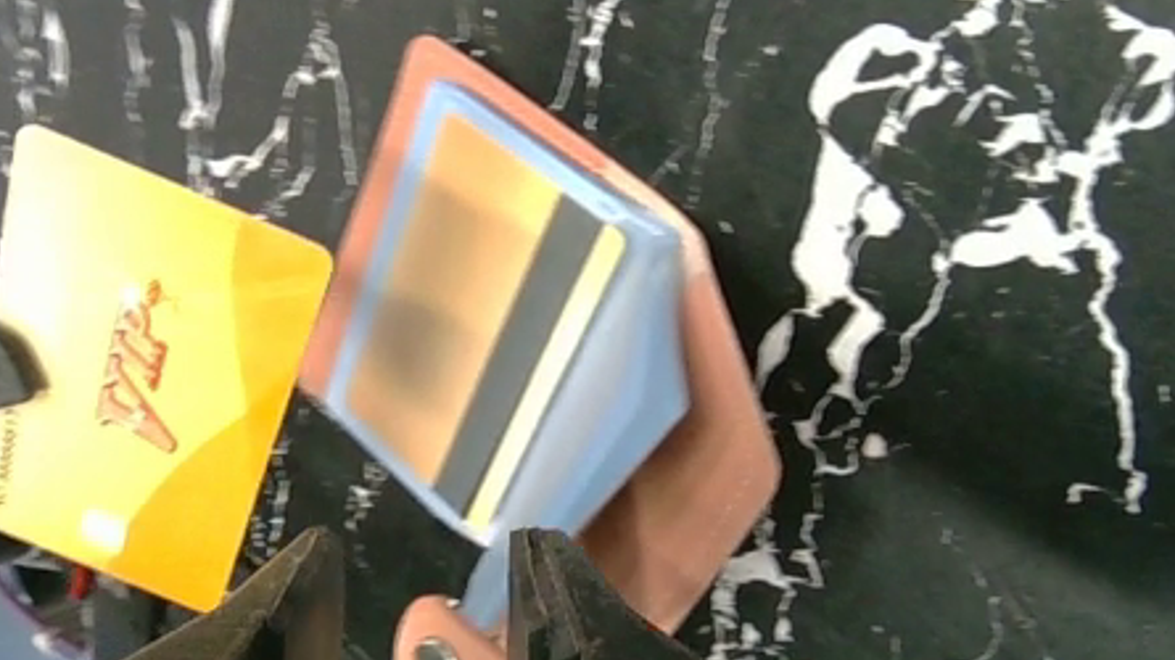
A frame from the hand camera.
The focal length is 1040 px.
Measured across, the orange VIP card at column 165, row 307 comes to 5.0 centimetres.
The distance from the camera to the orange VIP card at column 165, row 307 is 17.4 centimetres.
